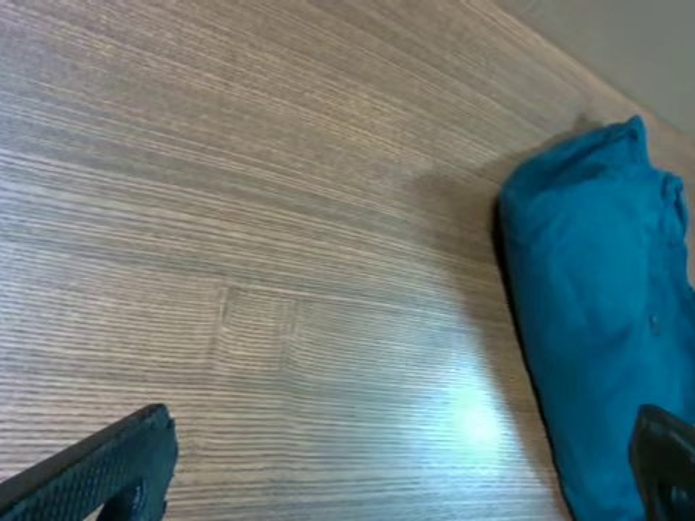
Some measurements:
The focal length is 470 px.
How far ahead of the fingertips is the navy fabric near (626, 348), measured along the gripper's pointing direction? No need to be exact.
Approx. 0.21 metres.
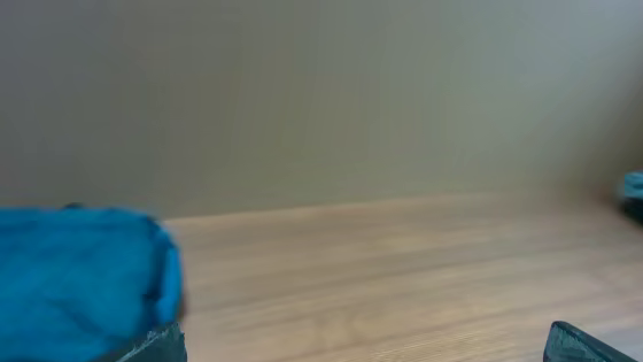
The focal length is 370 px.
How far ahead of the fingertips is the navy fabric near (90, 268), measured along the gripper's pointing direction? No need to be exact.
Approx. 0.23 metres.
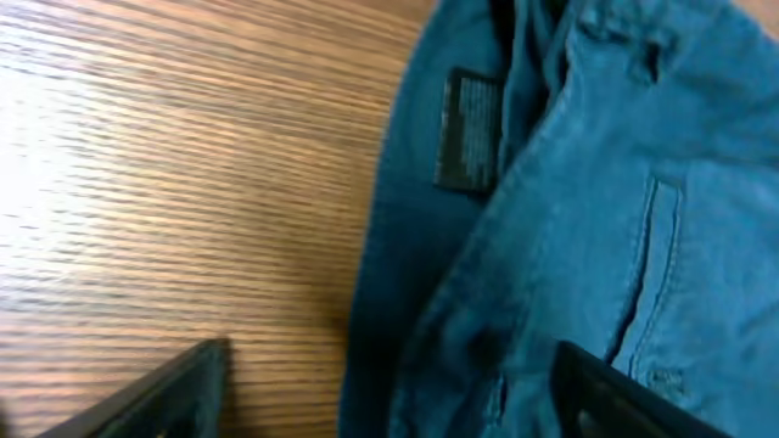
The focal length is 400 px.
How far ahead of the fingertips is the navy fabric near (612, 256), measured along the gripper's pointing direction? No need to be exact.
Approx. 0.05 metres.
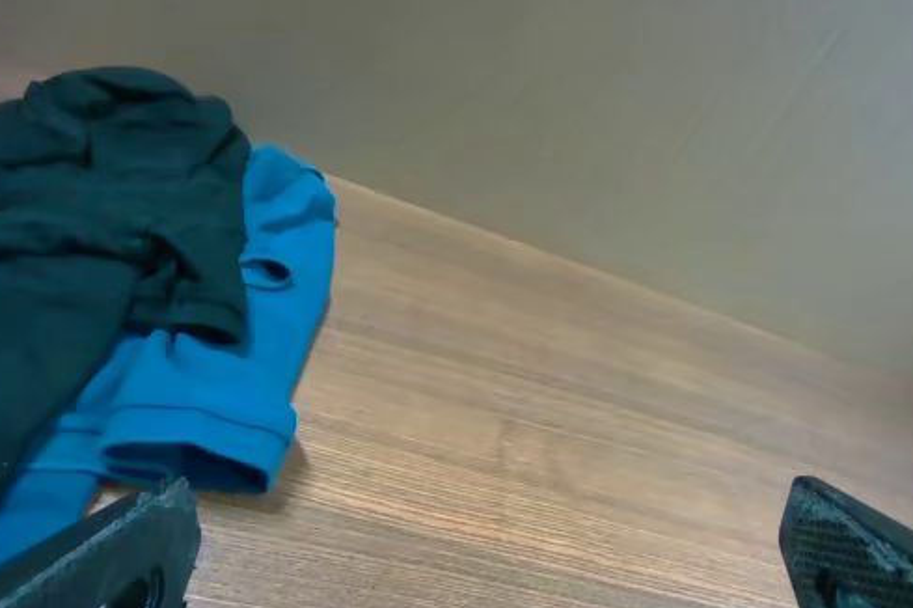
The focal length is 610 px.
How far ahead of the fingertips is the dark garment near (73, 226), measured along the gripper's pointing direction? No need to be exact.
Approx. 0.23 metres.
